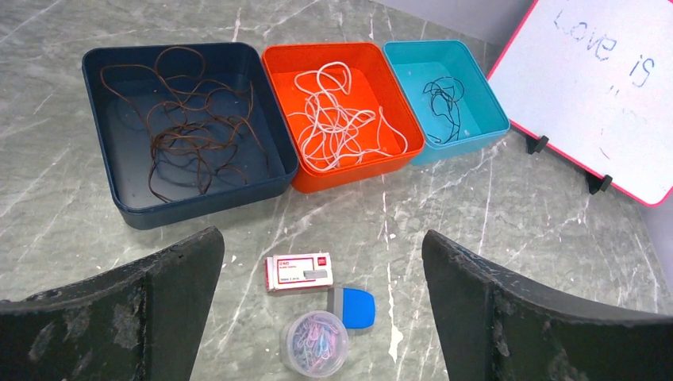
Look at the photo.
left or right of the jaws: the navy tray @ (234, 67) left
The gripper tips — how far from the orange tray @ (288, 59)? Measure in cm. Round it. 38 centimeters
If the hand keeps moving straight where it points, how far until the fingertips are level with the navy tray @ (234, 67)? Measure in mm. 327 millimeters
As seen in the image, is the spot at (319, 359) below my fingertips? yes
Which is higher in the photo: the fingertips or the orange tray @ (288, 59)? the orange tray @ (288, 59)
